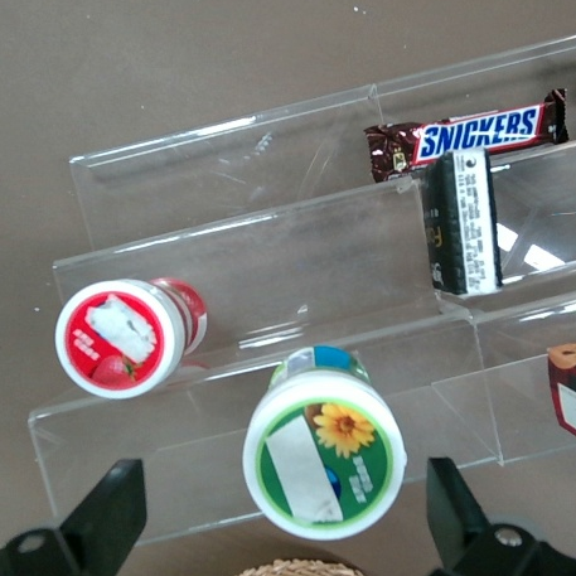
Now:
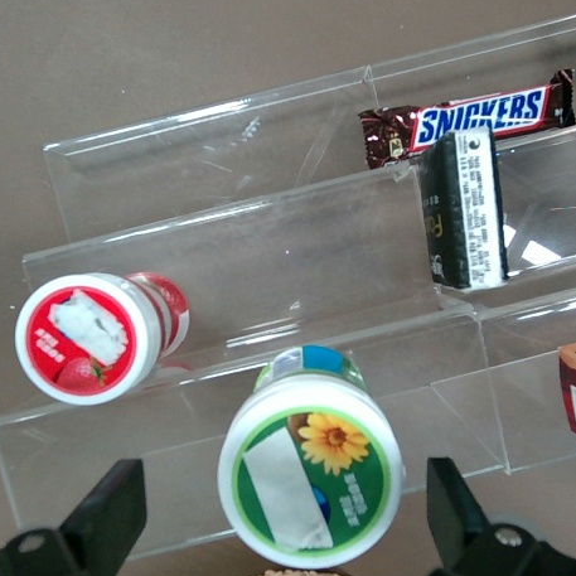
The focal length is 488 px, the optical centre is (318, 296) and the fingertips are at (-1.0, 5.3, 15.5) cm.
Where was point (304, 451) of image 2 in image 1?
[318, 436]
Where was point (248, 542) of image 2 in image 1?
[270, 516]
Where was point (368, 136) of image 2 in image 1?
[373, 151]
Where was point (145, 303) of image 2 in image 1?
[171, 306]
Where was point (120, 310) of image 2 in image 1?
[149, 313]
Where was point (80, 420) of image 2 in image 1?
[111, 413]
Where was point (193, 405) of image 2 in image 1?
[213, 400]
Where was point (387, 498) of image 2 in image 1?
[390, 478]
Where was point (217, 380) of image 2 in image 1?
[234, 377]
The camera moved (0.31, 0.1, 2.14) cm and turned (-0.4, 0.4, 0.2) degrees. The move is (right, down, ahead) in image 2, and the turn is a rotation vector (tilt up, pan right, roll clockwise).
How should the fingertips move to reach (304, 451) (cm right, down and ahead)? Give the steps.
In image 1: (318, 436)
Lens distortion: small
Corrected for the turn = (318, 436) rotated by (0.4, -0.4, -0.2) degrees = (315, 432)
Disparity in y = 432 − 451 = -19 px
Pixels from centre = 432 − 296 = 136 px
Depth = (focal length × move down − pixels from centre × move ahead) ÷ disparity = (488 × 0.1 − 136 × 2.14) ÷ (-19) = (48.8 − 291.04) ÷ (-19) = -242.24 ÷ (-19) = 12.7 cm
Right of the camera = (x − centre x) × depth ÷ focal length = (304 − 318) × 12.7 ÷ 488 = -0.4 cm
Down from the camera = (y − centre y) × depth ÷ focal length = (451 − 296) × 12.7 ÷ 488 = 4.0 cm
From the fingertips = (right, down, depth) − fingertips = (-0.4, 4.0, 12.7) − (-1.0, 5.3, 15.5) = (0.6, -1.3, -2.8) cm
Would closing now pinch that exact spot? maybe
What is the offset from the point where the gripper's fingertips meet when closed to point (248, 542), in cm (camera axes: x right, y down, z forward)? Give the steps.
In image 1: (270, 516)
Lens distortion: small
Corrected for the turn = (270, 516) rotated by (0.4, -0.4, -0.2) degrees = (267, 512)
Disparity in y = 512 − 542 = -30 px
Pixels from centre = 512 − 296 = 216 px
Depth = (focal length × move down − pixels from centre × move ahead) ÷ disparity = (488 × 0.1 − 216 × 2.14) ÷ (-30) = (48.8 − 462.24) ÷ (-30) = -413.44 ÷ (-30) = 13.8 cm
Right of the camera = (x − centre x) × depth ÷ focal length = (248 − 318) × 13.8 ÷ 488 = -2.0 cm
Down from the camera = (y − centre y) × depth ÷ focal length = (542 − 296) × 13.8 ÷ 488 = 7.0 cm
From the fingertips = (right, down, depth) − fingertips = (-2.0, 7.0, 13.8) − (-1.0, 5.3, 15.5) = (-1.0, 1.7, -1.7) cm
Would closing now pinch that exact spot? maybe
